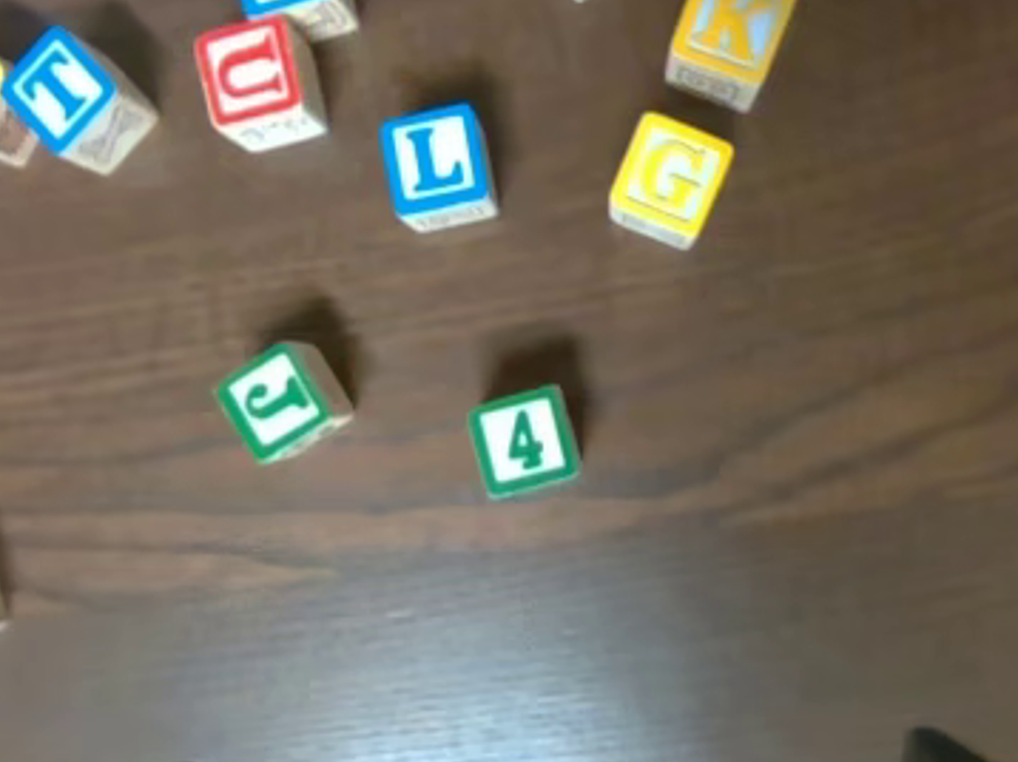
### the block at (x=672, y=174), width
Give it in centimeters.
Probably around 3.0 cm.

### Guess how far the block at (x=672, y=174) is from the lens. Give it in centimeters.
Roughly 28.2 cm.

